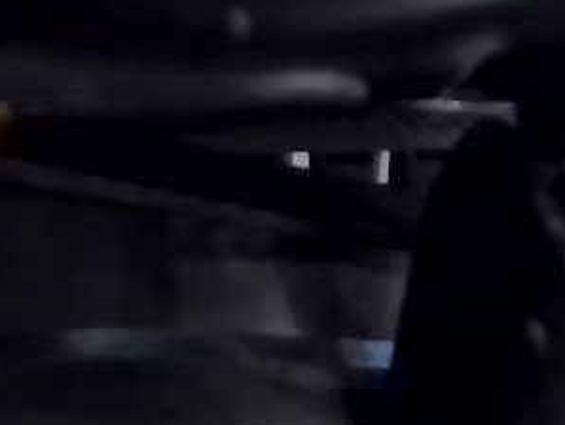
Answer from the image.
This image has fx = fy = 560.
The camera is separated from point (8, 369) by 9.5 centimeters.
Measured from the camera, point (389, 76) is 5.4 centimeters away.
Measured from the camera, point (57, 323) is 9.2 centimeters away.
